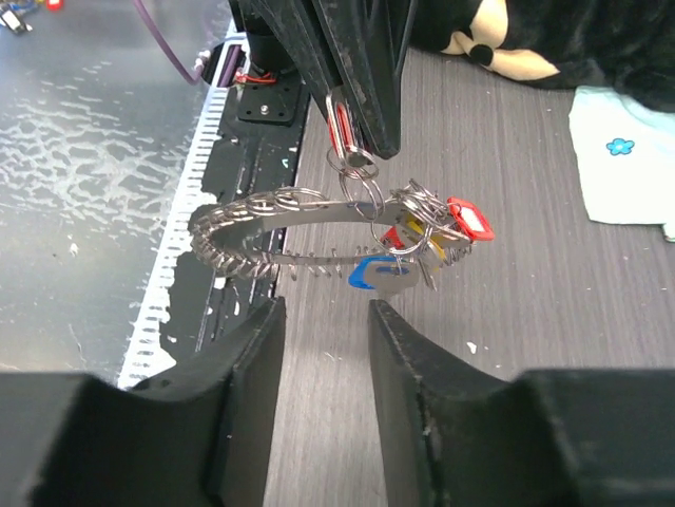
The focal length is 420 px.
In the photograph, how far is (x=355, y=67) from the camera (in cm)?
12.3

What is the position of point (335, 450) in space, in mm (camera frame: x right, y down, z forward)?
(4, 163, 351)

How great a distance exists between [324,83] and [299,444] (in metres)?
0.311

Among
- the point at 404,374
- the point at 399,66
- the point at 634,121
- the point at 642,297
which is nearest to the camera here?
the point at 404,374

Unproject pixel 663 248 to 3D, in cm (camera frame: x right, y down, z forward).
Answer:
(33.3, -1.0, 41.0)

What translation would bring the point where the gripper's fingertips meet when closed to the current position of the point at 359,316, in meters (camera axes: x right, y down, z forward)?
(0.028, 0.038, 0.248)

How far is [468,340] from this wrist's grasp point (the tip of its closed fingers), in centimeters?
27.3

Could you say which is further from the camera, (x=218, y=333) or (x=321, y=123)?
(x=321, y=123)

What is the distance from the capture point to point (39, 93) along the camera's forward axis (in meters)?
0.537

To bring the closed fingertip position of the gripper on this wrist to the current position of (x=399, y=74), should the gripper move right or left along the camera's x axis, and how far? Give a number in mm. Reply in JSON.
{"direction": "right", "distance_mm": 26}

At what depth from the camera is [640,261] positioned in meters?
0.406

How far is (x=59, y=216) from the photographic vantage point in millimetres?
457

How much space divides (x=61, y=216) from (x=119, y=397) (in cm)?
50.4

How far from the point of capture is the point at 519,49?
474mm

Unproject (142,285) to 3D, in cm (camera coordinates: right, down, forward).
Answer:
(-19.2, 2.8, 41.8)

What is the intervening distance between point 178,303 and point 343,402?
0.187 metres

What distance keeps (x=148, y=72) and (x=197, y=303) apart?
339 mm

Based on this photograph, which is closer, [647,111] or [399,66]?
[399,66]

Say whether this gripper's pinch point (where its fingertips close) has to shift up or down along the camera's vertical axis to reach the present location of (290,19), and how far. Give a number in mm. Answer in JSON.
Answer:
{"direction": "up", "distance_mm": 88}

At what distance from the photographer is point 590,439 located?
1.23 inches

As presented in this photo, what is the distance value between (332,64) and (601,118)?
47.6cm

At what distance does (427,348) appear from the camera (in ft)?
0.320

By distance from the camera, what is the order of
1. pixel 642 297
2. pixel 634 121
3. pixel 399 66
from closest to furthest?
pixel 399 66 → pixel 642 297 → pixel 634 121

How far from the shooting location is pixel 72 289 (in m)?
0.420

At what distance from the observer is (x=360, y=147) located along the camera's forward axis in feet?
0.451

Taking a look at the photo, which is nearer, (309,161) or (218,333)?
(218,333)

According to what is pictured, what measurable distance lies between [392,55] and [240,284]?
1.023 ft
